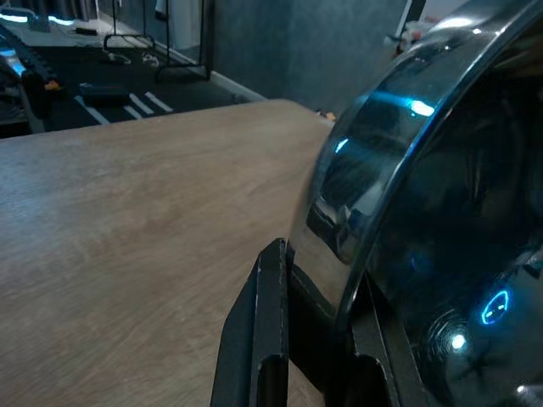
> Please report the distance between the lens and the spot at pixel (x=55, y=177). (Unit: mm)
363
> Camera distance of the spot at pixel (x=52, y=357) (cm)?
21.5
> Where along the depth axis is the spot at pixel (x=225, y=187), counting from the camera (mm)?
409
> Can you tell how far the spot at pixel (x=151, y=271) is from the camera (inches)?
11.3
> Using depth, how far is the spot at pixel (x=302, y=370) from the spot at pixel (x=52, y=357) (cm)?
21.1
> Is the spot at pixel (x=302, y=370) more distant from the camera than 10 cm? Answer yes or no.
no
